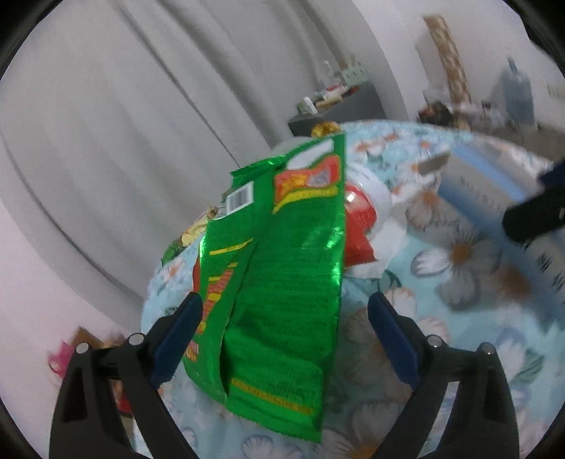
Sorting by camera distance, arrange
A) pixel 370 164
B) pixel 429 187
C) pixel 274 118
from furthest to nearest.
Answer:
pixel 274 118, pixel 370 164, pixel 429 187

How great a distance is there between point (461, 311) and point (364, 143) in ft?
0.912

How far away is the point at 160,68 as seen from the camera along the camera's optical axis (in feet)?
2.131

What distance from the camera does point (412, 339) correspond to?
66 millimetres

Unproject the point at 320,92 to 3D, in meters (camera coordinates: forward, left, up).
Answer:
(1.114, -0.225, 0.882)

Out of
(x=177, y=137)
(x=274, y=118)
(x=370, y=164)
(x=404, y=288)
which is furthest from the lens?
(x=274, y=118)

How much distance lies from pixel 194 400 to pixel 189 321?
13.0 cm

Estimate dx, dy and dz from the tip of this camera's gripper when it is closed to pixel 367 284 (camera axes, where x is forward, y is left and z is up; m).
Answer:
(0.020, -0.062, 0.000)

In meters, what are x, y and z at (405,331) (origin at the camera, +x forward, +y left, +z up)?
(0.072, -0.049, -0.038)

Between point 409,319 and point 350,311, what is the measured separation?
66mm

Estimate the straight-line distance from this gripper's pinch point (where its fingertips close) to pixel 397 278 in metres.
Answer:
0.082

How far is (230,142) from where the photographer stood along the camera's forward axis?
3.095 feet

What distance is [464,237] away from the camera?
123 millimetres

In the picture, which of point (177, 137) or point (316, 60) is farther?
point (316, 60)

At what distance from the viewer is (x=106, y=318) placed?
69.9cm

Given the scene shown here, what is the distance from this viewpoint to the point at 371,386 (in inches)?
3.88

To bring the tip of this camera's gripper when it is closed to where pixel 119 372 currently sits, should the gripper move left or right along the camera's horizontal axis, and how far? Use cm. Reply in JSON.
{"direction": "left", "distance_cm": 5.3}

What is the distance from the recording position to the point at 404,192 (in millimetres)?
192

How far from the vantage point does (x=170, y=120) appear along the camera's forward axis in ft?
2.539

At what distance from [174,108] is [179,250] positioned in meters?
0.761

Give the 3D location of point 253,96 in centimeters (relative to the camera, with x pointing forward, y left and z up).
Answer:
(92.4, 14.8, 70.3)

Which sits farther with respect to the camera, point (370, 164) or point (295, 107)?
point (295, 107)

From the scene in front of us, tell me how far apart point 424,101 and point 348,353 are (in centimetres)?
187.6

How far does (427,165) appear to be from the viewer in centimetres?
19.8

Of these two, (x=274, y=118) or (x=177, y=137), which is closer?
(x=177, y=137)

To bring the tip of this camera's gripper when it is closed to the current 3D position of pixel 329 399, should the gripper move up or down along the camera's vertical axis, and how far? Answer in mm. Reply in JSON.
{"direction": "down", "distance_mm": 66}

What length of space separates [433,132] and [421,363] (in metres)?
0.311
